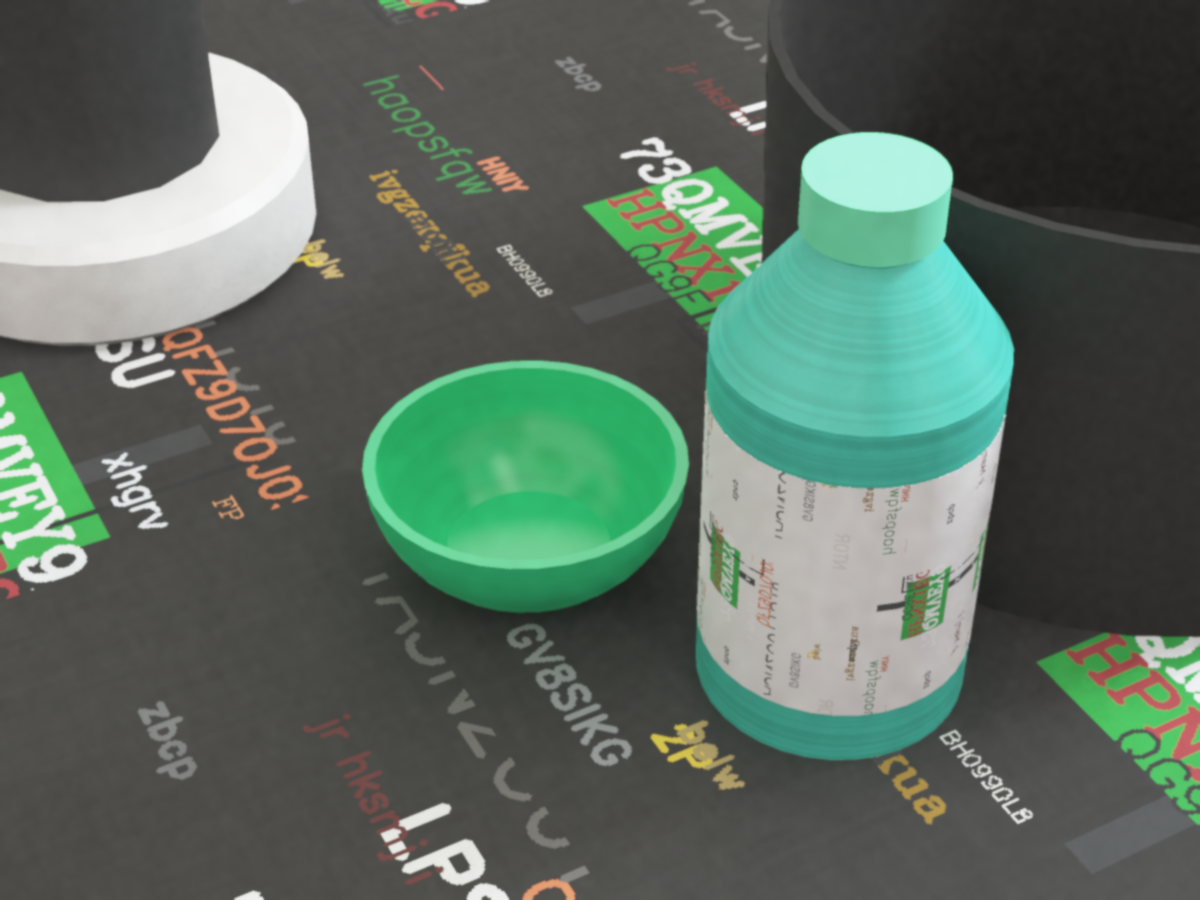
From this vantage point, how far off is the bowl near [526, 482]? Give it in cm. Roughly 53.9 centimetres
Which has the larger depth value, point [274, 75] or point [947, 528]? Point [274, 75]
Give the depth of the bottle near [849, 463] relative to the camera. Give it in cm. Roughly 41.4 centimetres
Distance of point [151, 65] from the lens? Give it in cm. Roughly 57.6 centimetres
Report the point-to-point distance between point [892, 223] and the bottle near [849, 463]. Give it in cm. Roughly 5.0 centimetres
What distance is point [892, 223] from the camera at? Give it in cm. Roughly 39.7 centimetres
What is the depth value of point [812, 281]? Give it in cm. Roughly 41.1 centimetres
